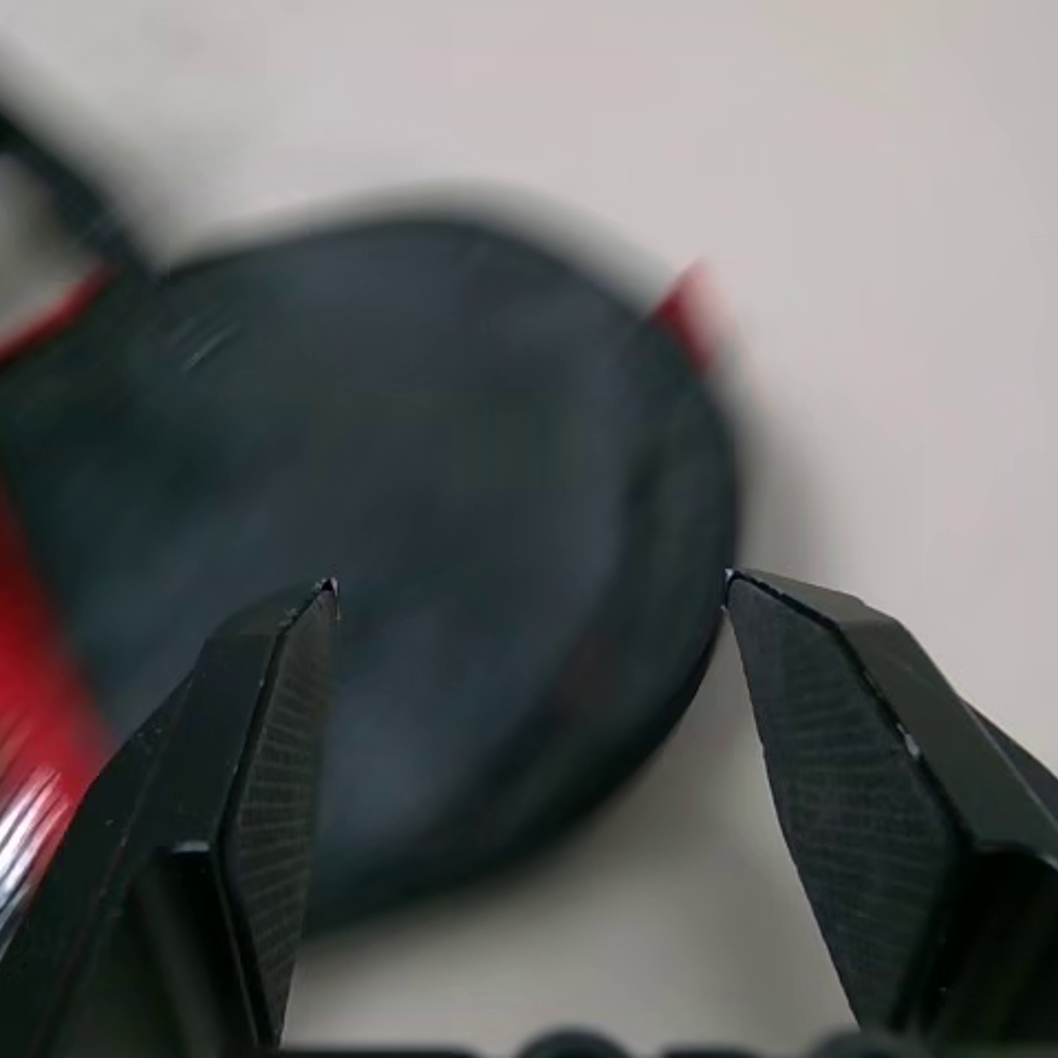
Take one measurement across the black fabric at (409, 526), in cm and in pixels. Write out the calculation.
True size ≈ 14.1 cm
Endpoints: (90, 678), (703, 387)
Apparent size = √((703 − 90)² + (678 − 387)²) = 679 px
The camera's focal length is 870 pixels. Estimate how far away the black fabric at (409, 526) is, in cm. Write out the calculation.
Distance from the camera = focal length × true size ÷ apparent size = 870 × 14.1 ÷ 679 = 18.1 cm
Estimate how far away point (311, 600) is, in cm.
9.0
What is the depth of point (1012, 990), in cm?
6.2
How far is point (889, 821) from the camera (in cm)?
6.8
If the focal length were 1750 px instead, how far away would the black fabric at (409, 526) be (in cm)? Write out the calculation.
Distance from the camera = focal length × true size ÷ apparent size = 1750 × 14.1 ÷ 679 = 36.3 cm
